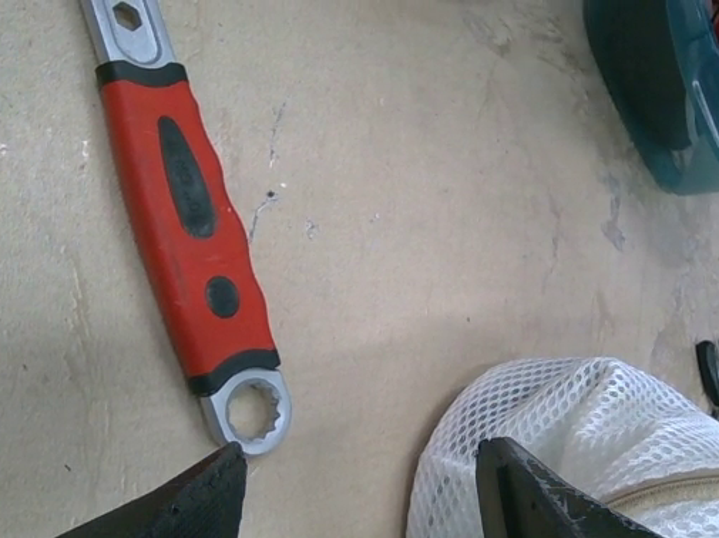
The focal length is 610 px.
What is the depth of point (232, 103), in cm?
23.1
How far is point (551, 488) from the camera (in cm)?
11.0
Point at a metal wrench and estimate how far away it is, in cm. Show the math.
Pixel: (191, 238)
Opposite edges: (135, 239), (232, 207)
Size in the image = √((232 - 135)² + (239 - 207)²) = 102 px
Physical size ≈ 3.3 cm
Depth = focal length × physical size / size in the image = 610 × 3.3 / 102 = 19.7 cm
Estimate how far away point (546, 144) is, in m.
0.387
